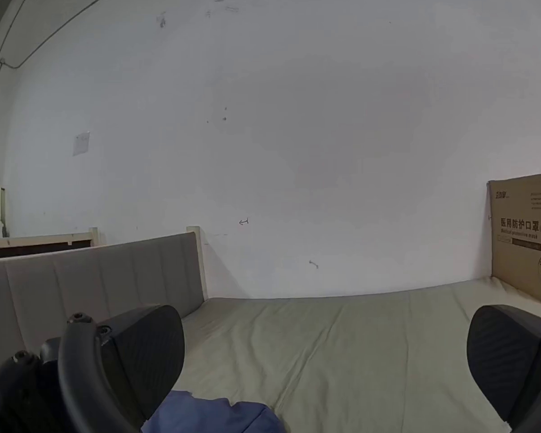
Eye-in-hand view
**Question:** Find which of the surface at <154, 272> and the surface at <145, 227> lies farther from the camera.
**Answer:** The surface at <145, 227>.

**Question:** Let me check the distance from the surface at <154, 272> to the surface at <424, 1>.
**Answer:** 200.4 centimeters.

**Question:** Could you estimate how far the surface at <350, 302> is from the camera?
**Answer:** 105.3 centimeters.

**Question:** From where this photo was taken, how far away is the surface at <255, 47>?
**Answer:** 123.8 centimeters.

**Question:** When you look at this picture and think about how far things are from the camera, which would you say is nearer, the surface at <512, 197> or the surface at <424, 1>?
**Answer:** The surface at <512, 197>.

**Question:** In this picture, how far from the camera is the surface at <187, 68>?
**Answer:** 136.0 centimeters.

